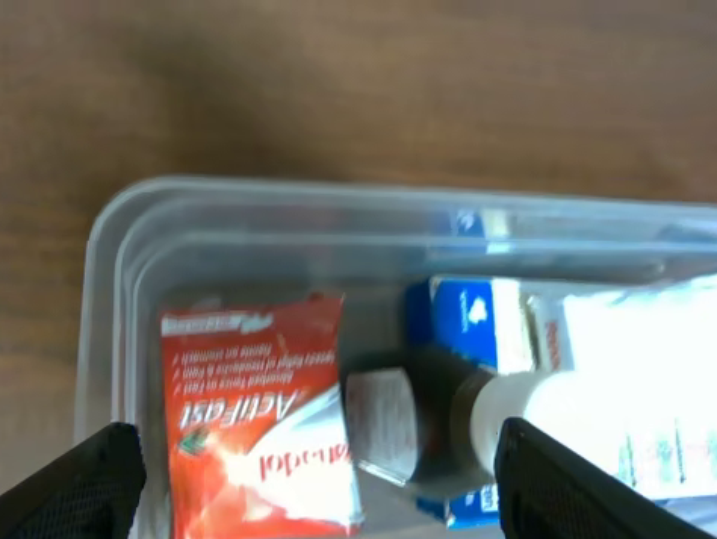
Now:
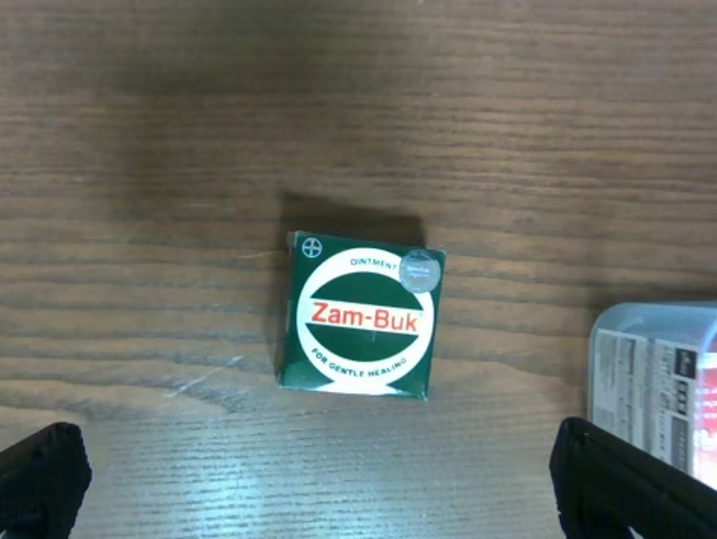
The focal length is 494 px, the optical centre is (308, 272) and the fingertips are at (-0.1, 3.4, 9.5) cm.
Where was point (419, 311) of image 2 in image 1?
out of view
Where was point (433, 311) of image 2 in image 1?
out of view
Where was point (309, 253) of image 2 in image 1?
out of view
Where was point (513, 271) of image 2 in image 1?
[58, 250]
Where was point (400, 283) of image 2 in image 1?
out of view
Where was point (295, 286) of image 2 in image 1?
out of view
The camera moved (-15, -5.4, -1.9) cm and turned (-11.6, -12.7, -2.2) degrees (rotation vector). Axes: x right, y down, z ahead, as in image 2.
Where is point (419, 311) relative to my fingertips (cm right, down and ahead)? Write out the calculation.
In image 1: out of view, so can't triangulate
Depth by eye ≈ 19.8 cm
Right of the camera = (x - centre x) * depth / focal length = (419 - 308) * 19.8 / 494 = 4.4 cm
Down from the camera = (y - centre y) * depth / focal length = (311 - 272) * 19.8 / 494 = 1.6 cm
Offset = (right, down, depth) - fingertips = (4.4, 1.6, 19.8) - (-0.1, 3.4, 9.5) = (4.5, -1.8, 10.3) cm
Between the fingers? no
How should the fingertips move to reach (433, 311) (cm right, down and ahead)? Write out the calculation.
In image 1: out of view, so can't triangulate
Depth by eye ≈ 19.9 cm
Right of the camera = (x - centre x) * depth / focal length = (433 - 308) * 19.9 / 494 = 5.0 cm
Down from the camera = (y - centre y) * depth / focal length = (311 - 272) * 19.9 / 494 = 1.6 cm
Offset = (right, down, depth) - fingertips = (5.0, 1.6, 19.9) - (-0.1, 3.4, 9.5) = (5.1, -1.8, 10.4) cm
Between the fingers? no
